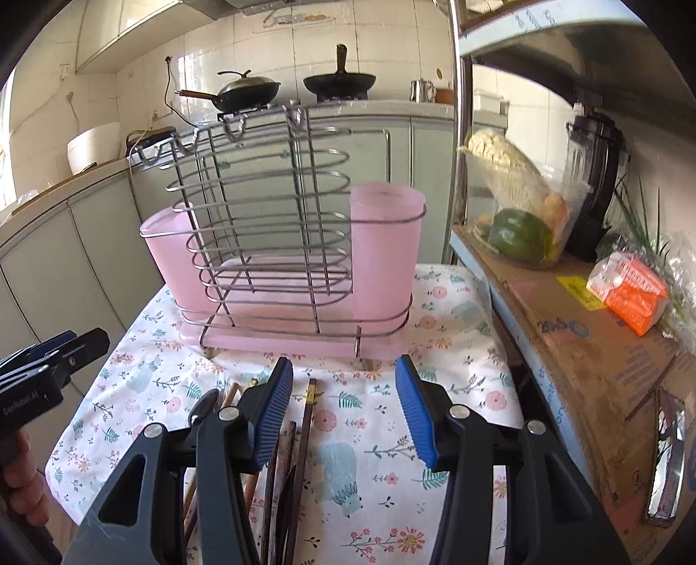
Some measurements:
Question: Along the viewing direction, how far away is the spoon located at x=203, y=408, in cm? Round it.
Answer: About 22 cm.

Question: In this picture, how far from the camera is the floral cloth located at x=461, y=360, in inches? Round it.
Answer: About 10 in.

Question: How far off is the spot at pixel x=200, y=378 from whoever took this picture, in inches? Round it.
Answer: About 10 in.

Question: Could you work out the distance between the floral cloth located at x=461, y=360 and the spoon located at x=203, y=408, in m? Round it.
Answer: About 0.26 m.

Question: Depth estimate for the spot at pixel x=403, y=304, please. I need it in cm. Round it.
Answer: About 23 cm.

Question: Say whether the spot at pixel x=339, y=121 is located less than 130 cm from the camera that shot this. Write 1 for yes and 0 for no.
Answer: 1

